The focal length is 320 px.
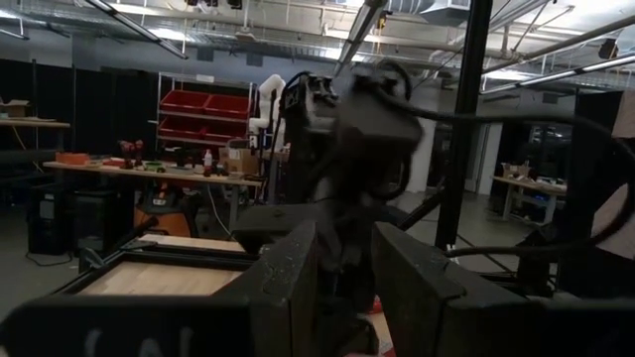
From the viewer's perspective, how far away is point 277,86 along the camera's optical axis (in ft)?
9.12

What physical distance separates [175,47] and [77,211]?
336.4 centimetres

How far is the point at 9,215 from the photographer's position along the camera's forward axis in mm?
3405

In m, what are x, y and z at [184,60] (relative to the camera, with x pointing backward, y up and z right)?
(-5.076, 1.919, -2.158)

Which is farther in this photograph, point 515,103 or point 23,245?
point 515,103

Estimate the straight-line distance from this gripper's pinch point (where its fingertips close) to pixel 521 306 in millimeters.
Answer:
71

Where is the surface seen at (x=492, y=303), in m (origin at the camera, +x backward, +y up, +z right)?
(-0.053, -0.021, 0.029)

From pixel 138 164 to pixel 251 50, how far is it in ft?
9.44

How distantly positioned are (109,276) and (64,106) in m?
4.08

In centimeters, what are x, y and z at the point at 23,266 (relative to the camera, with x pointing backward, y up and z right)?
(-240.1, -64.0, -223.9)

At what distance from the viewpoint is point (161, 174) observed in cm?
282.8

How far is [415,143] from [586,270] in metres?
3.17

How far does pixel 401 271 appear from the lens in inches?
3.06

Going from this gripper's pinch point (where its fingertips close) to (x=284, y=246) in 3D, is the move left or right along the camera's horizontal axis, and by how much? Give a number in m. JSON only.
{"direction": "left", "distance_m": 0.019}

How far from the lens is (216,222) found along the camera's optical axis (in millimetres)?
3371

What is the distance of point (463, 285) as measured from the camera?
6.3 centimetres

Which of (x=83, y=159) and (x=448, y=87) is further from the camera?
(x=448, y=87)

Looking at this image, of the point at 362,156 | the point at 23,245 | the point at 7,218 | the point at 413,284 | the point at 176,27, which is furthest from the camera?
the point at 176,27

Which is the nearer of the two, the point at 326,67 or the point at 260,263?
the point at 260,263

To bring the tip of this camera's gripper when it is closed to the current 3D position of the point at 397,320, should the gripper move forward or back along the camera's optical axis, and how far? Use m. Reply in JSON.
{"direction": "back", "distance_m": 0.028}

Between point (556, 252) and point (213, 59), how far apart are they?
5361 millimetres

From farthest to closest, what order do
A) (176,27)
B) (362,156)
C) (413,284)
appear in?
(176,27) → (362,156) → (413,284)

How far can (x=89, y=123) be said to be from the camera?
3.68m

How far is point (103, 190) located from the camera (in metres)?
2.78

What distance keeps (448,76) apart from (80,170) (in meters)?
5.13

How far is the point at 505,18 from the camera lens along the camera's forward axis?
3.51m

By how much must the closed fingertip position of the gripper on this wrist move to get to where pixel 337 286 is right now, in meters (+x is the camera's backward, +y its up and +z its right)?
(-0.109, -0.052, 0.002)
